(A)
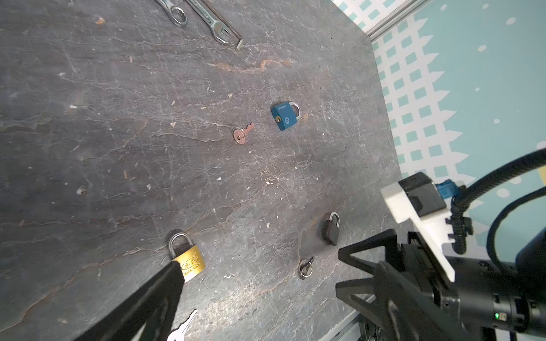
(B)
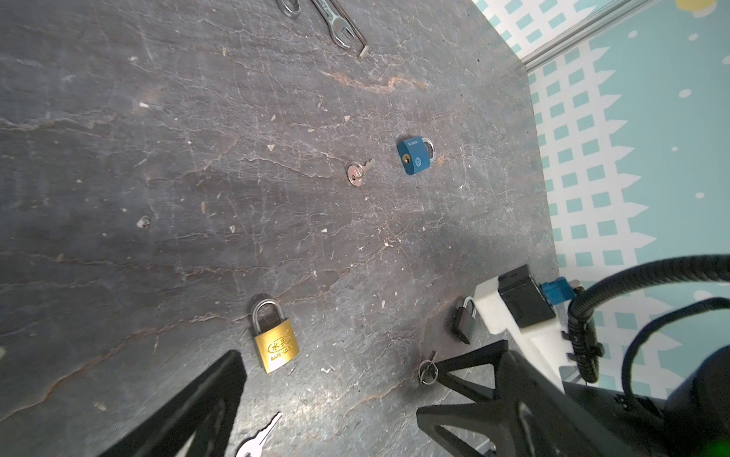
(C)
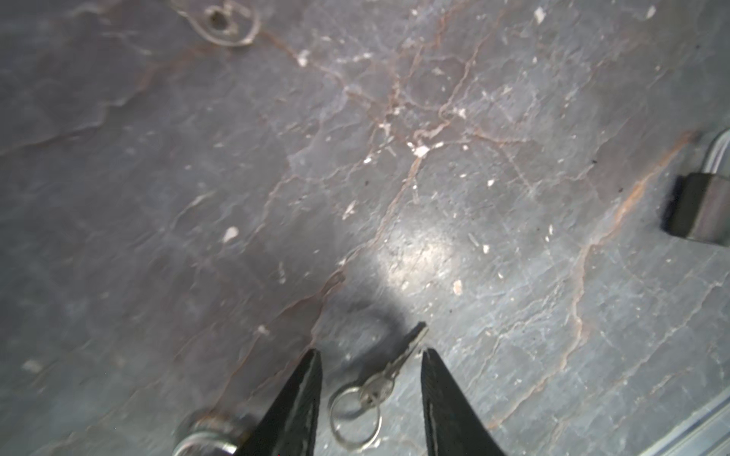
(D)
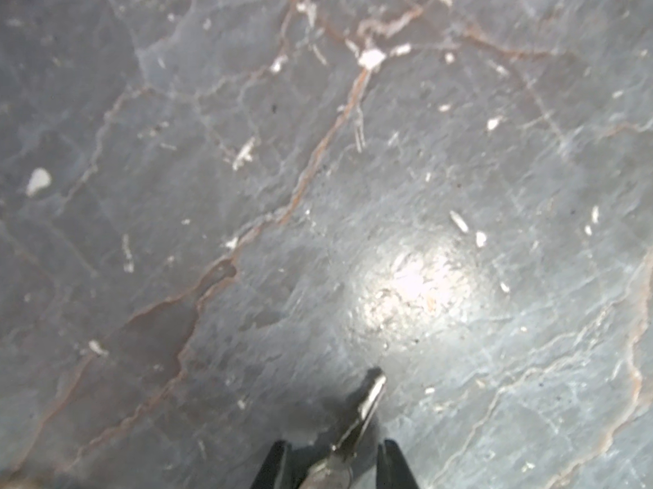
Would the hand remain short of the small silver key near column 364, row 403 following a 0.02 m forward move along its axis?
No.
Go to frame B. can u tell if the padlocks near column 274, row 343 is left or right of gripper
Left.
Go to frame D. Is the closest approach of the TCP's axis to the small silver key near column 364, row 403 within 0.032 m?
Yes.
